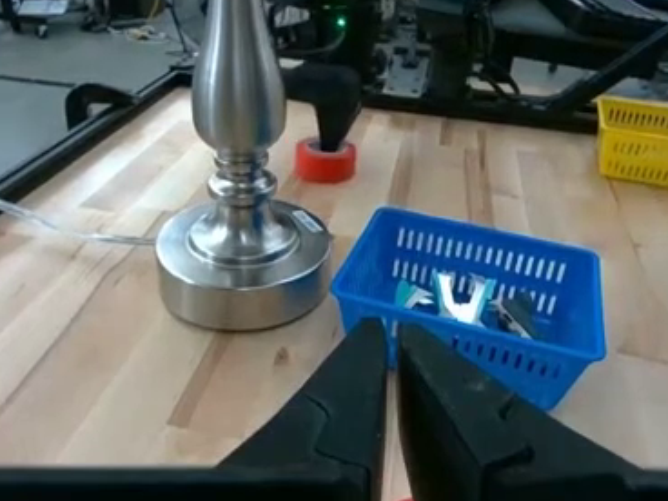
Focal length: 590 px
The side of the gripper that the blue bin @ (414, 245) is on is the right.
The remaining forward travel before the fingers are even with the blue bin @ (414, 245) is 30.6 cm.
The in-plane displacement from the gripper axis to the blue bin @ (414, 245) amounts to 4.5 cm to the right and 9.3 cm down.
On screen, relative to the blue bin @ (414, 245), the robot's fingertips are lower.
